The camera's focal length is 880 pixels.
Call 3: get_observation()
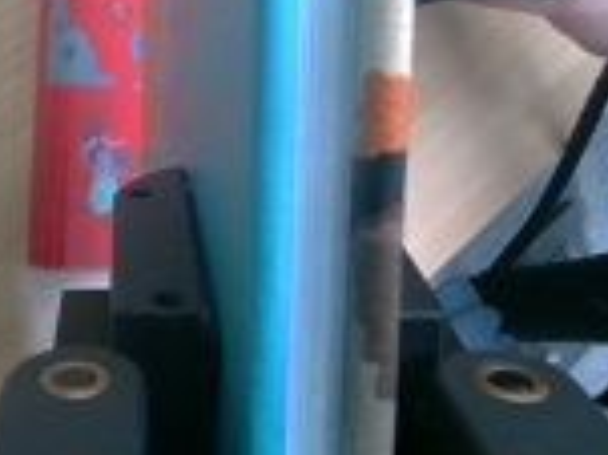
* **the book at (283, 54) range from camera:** 67 mm
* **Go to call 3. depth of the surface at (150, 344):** 80 mm
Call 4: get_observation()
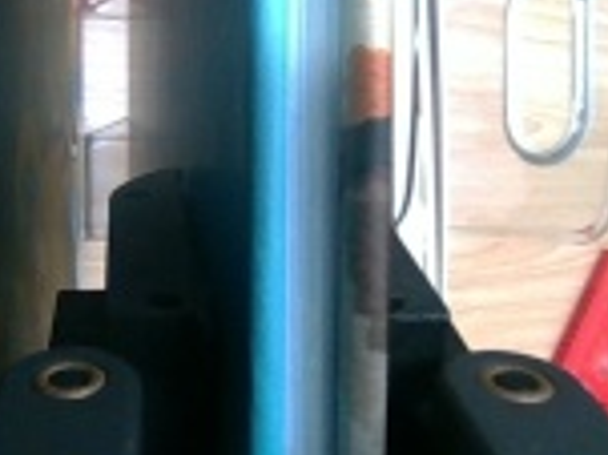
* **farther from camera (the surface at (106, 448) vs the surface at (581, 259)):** the surface at (581, 259)
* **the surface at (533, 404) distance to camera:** 77 mm
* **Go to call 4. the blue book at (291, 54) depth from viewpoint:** 68 mm
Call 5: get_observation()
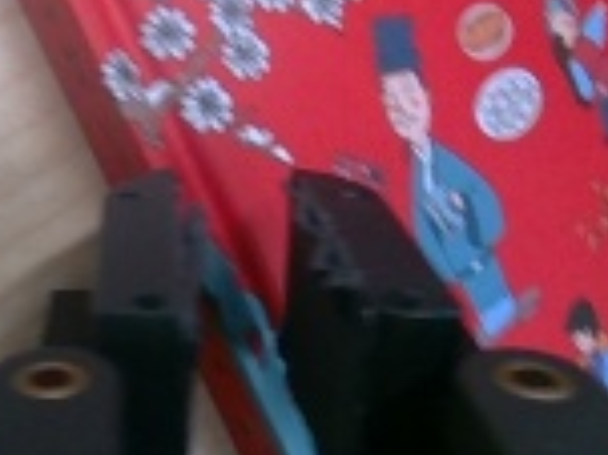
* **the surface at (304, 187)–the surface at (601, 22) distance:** 91 mm
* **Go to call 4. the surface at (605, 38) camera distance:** 351 mm
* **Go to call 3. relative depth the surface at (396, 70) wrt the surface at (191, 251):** -28 mm
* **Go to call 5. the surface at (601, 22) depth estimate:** 163 mm
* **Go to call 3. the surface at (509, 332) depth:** 597 mm
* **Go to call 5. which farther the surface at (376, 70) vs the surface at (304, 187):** the surface at (376, 70)
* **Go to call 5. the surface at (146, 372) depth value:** 70 mm
